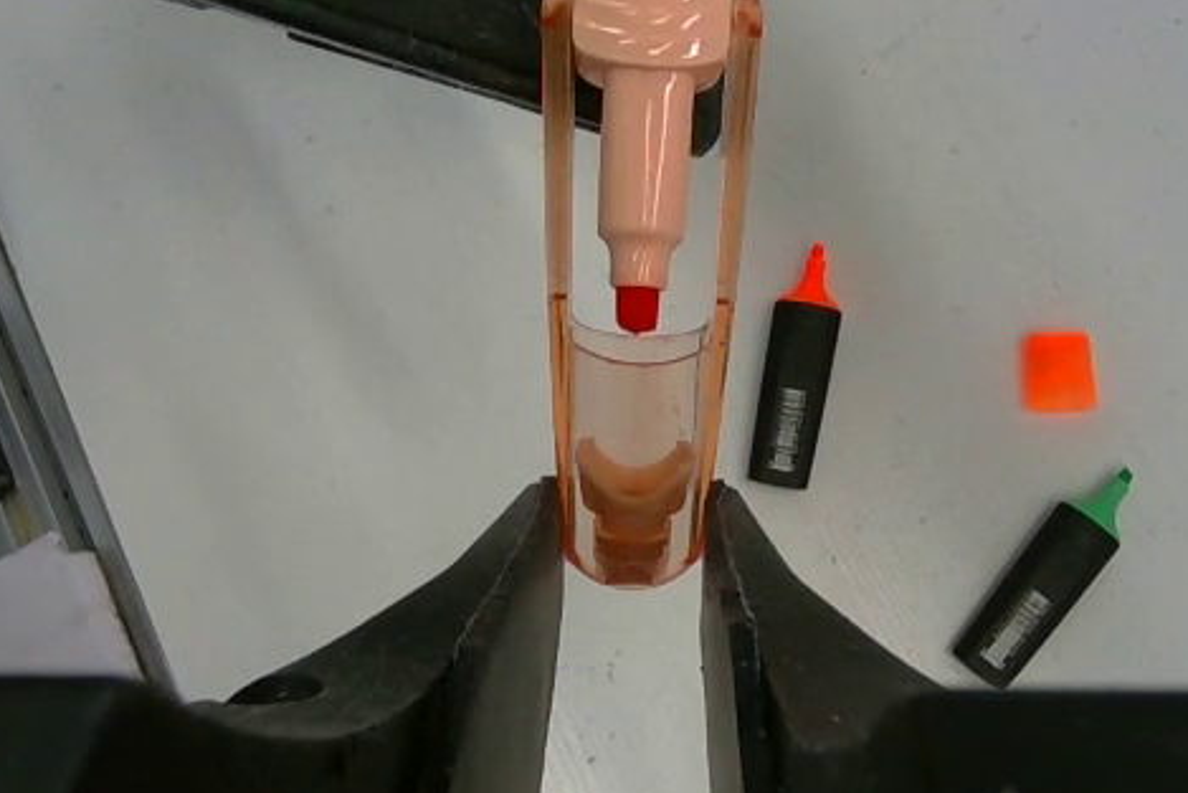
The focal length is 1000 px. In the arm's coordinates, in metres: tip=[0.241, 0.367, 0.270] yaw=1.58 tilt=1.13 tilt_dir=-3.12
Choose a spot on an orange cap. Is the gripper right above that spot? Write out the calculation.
Orange cap: pixel (1062, 383)
Where the gripper would land: (635, 507)
Error right in the picture ≈ 0.154 m
Error up in the picture ≈ 0.082 m
Picture right, in the arm's axes = (cos(yaw), sin(yaw)) = (cos(1.58), sin(1.58)) = (-0.009, 1.000)
Picture up, in the arm's axes = (-sin(yaw), cos(yaw)) = (-1.000, -0.009)
Move = error right × picture right + error up × picture up = 0.154 × (-0.009, 1.000) + 0.082 × (-1.000, -0.009) = (-0.083, 0.153) m
Goal = tip + move = (0.241, 0.367) + (-0.083, 0.153) = (0.158, 0.520) m
Distance to move = √((-0.083)² + 0.153²) = 0.174 m
Lined up (within 0.02 m)? 0.174 ≥ 0.02, so no
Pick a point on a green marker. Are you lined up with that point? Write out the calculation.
Green marker: pixel (1072, 545)
Where the gripper would land: (635, 507)
Error right in the picture ≈ 0.151 m
Error up in the picture ≈ 0.017 m (measured parallel to the ground, though from here the point appears below the landing spot)
Picture right, in the arm's axes = (cos(yaw), sin(yaw)) = (cos(1.58), sin(1.58)) = (-0.009, 1.000)
Picture up, in the arm's axes = (-sin(yaw), cos(yaw)) = (-1.000, -0.009)
Move = error right × picture right + error up × picture up = 0.151 × (-0.009, 1.000) + 0.017 × (-1.000, -0.009) = (-0.018, 0.151) m
Goal = tip + move = (0.241, 0.367) + (-0.018, 0.151) = (0.223, 0.518) m
Distance to move = √((-0.018)² + 0.151²) = 0.152 m
Lined up (within 0.02 m)? 0.152 ≥ 0.02, so no
